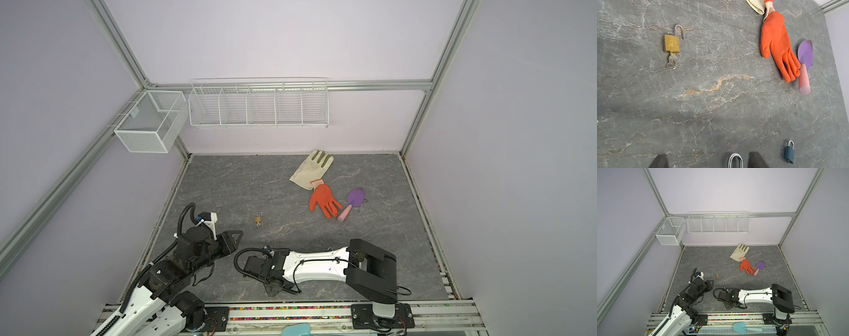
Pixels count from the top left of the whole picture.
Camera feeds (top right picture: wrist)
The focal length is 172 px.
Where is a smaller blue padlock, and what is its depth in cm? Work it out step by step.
Location: (789, 153)
Opposite edges: (788, 162), (790, 140)
Size in the image = √((790 − 788)² + (162 − 140)²) = 22 px
Real size ≈ 4.7 cm
Distance = focal length × real size / size in the image = 172 × 4.7 / 22 = 36.7 cm
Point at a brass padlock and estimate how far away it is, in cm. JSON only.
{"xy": [672, 43], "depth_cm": 26.6}
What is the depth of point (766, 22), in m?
0.431
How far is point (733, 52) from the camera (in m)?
0.358
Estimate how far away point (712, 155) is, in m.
0.269
